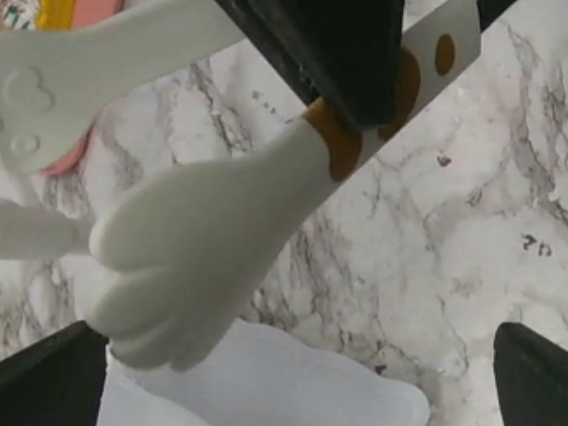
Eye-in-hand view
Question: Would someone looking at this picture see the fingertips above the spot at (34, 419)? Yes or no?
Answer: yes

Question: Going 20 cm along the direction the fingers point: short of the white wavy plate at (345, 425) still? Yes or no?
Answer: no

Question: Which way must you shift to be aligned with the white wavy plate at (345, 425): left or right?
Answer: right

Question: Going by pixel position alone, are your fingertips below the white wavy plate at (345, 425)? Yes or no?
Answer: no

